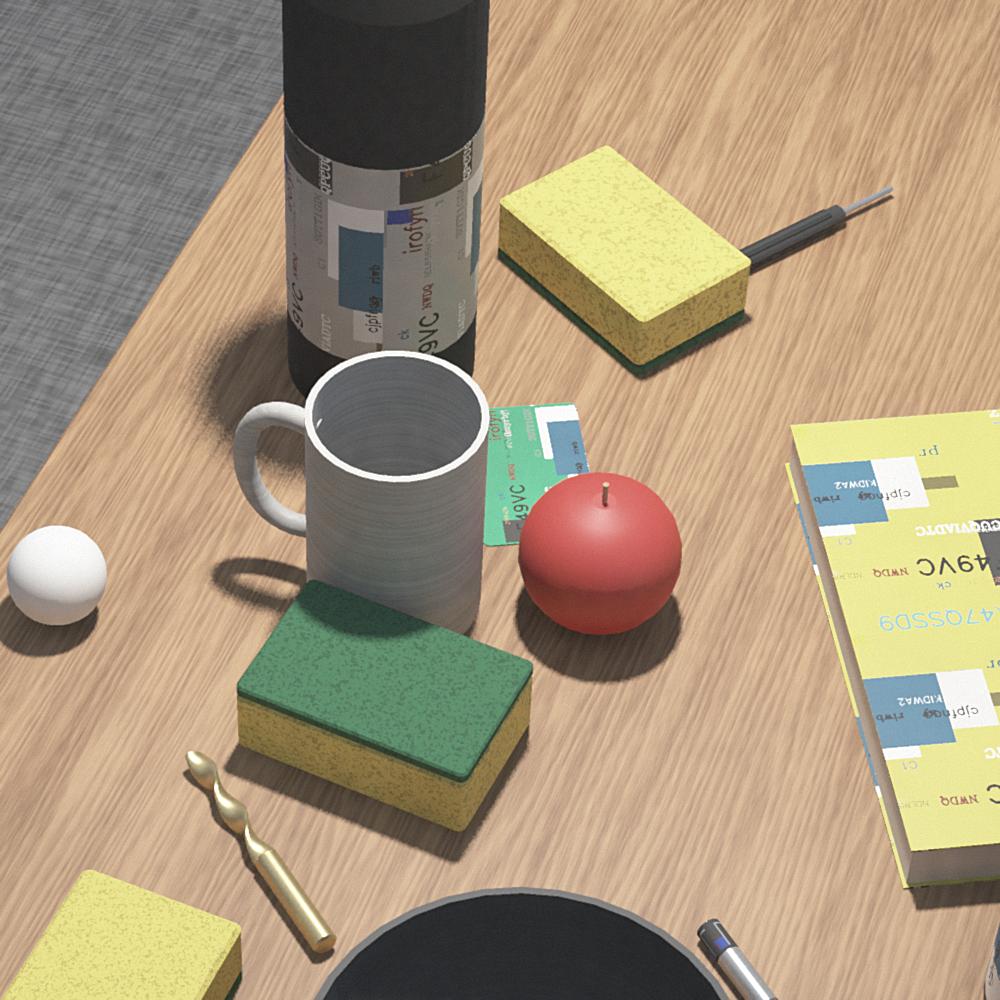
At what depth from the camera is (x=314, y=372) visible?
1456 millimetres

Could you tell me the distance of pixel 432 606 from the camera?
4.425ft

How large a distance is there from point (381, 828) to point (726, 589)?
20.2 cm

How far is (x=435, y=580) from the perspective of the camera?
1337 mm

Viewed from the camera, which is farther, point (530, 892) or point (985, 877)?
point (985, 877)

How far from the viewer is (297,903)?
49.80 inches

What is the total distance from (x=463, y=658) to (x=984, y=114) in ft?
1.610

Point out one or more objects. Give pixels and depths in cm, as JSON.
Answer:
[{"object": "sponge", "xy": [623, 259], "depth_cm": 149.3}, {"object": "mug", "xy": [382, 518], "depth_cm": 130.4}]

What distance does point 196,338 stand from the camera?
150.1 cm

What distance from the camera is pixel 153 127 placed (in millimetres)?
2687

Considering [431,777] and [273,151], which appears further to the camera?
[273,151]

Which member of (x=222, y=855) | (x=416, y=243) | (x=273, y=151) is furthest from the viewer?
(x=273, y=151)

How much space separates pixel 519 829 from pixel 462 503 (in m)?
0.136

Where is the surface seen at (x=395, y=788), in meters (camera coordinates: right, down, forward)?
(-0.043, 0.118, 1.302)

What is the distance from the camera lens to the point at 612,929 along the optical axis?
47.59 inches

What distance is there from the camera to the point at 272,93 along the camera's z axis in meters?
2.724

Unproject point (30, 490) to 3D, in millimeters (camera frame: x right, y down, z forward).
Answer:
(-211, -4, 1429)

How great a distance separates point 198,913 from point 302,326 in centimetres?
32.2
